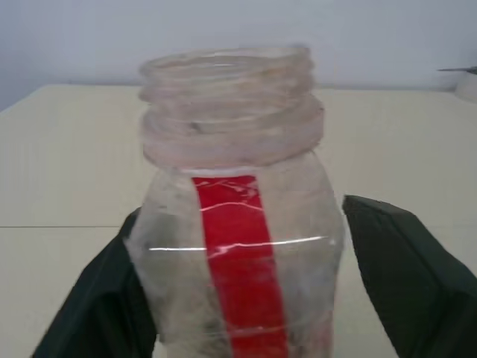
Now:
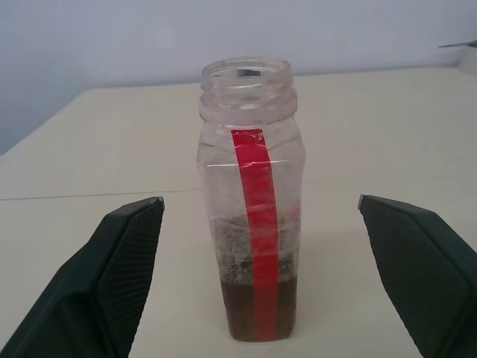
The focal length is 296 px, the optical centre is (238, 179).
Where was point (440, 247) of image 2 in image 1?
on the gripper
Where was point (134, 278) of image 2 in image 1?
on the gripper
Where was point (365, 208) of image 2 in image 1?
on the gripper
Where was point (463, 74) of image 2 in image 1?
[461, 101]
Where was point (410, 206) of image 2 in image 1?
on the gripper
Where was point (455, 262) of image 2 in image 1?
on the gripper
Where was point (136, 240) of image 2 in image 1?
on the gripper
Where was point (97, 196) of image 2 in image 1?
[34, 229]
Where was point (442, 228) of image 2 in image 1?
on the gripper
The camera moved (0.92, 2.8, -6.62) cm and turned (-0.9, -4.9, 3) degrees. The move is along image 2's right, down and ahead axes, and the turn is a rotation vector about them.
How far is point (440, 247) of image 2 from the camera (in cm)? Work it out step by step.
Same point in image 1: it moves with the camera, so can't triangulate
Depth ≈ 6.4 cm
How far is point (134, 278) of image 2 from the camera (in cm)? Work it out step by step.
Same point in image 1: it moves with the camera, so can't triangulate
Depth ≈ 7.3 cm
